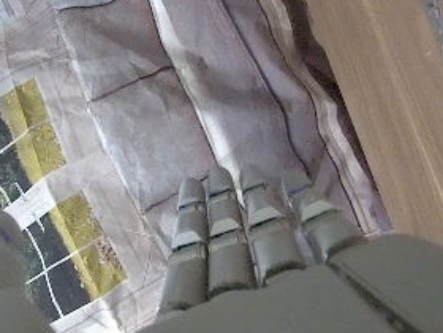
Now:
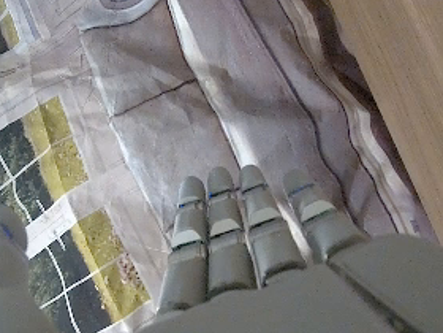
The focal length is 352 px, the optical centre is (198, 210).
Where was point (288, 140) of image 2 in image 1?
[260, 129]
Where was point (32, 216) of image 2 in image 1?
[11, 198]
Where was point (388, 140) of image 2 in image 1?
[351, 131]
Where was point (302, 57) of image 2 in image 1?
[275, 49]
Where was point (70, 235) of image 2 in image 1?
[49, 217]
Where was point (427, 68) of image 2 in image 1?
[384, 72]
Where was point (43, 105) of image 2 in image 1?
[19, 87]
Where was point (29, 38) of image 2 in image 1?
[2, 15]
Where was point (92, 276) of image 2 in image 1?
[71, 257]
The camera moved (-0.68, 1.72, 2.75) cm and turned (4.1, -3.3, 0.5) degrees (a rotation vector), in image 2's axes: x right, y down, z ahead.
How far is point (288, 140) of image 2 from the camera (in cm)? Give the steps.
In image 1: (260, 129)
Lens distortion: small, but non-square pixels can throw off triangulation
Depth: about 51.2 cm
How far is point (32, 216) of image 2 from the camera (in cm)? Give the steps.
In image 1: (11, 198)
Lens distortion: small
Corrected for the turn = (11, 198) rotated by (-4.1, 3.3, -0.5) degrees = (36, 225)
Parallax in y = 225 - 216 = 9 px, too small to triangulate
Depth: about 54.9 cm
